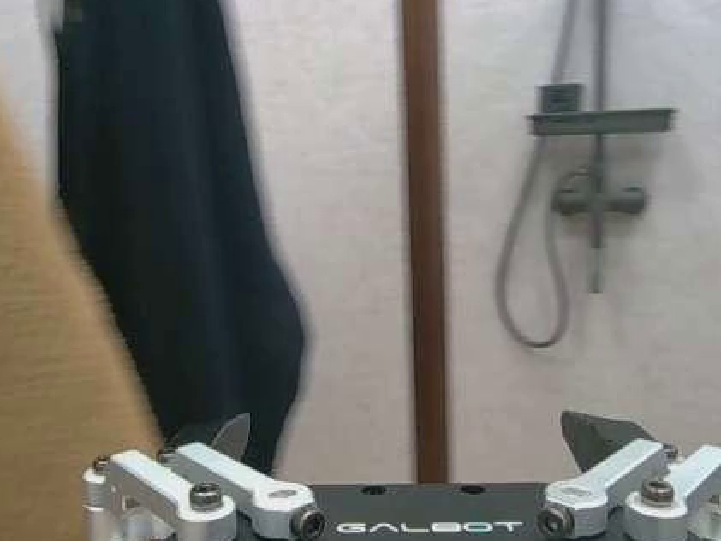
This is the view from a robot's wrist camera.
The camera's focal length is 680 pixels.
Input: What's the z-distance of pixel [552, 410] from the camera in m? Use a full sentence.
Output: The estimated depth of pixel [552, 410] from the camera is 1.56 metres.
Input: Which one is closer to the lens, pixel [12, 16] or pixel [387, 338], in this image? Use a full sentence.
Output: In the comparison between pixel [12, 16] and pixel [387, 338], the closer to the camera is pixel [387, 338].
Input: Nearer to camera: pixel [697, 127], or pixel [497, 430]? Use a full sentence.
Output: For pixel [697, 127] versus pixel [497, 430], closer to the camera is pixel [697, 127].
Input: Looking at this photo, what's the depth of pixel [307, 103] in m? Use a full sentence.
Output: From the viewpoint of this photo, pixel [307, 103] is 1.67 metres away.
Input: i need the depth for pixel [321, 329]
[m] Use a full sentence.
Output: The distance from the camera to pixel [321, 329] is 1.74 metres.
